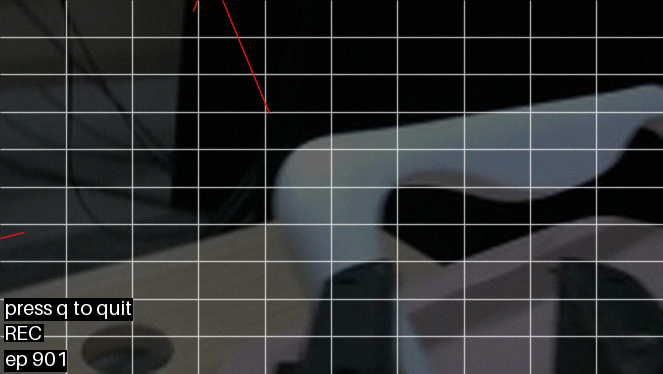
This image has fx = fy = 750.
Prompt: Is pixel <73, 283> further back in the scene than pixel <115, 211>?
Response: No.

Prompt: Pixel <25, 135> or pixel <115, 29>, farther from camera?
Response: Pixel <25, 135>.

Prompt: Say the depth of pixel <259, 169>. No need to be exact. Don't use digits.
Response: One hundred forty-six centimetres.

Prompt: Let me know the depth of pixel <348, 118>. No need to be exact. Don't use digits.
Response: One hundred forty-three centimetres.

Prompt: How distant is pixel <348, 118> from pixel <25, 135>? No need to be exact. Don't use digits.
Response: One hundred one centimetres.

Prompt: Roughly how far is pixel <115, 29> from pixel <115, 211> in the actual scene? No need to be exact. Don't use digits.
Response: Forty-one centimetres.

